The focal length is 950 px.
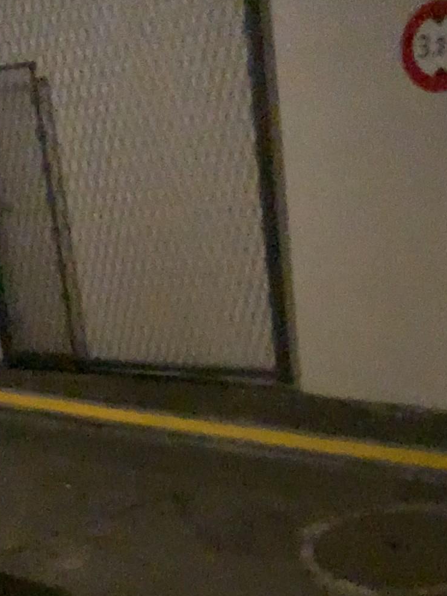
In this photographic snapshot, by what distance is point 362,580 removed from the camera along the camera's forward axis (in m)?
3.07

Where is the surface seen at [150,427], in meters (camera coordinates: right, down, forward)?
(-0.38, 0.67, 4.88)

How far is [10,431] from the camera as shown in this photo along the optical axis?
16.5ft

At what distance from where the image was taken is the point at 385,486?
3858 millimetres

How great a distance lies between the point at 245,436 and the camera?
15.1ft

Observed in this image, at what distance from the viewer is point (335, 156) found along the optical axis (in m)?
4.90

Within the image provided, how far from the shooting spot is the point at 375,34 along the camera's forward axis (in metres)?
4.64

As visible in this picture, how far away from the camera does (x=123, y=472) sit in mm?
4302

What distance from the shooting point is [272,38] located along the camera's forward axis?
5.01 metres

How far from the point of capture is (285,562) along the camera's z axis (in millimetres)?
3256
